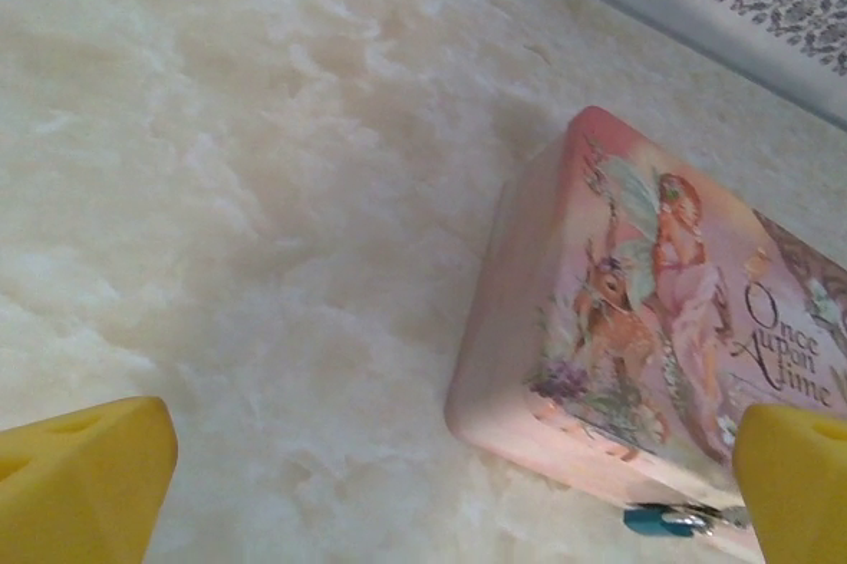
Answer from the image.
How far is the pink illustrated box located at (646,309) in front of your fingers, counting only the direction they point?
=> 15.1cm
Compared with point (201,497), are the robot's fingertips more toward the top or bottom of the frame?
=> top
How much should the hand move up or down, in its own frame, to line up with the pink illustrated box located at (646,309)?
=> 7.9cm down
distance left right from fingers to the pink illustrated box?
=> 9.0cm to the right
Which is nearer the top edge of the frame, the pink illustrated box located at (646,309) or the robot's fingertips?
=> the pink illustrated box located at (646,309)
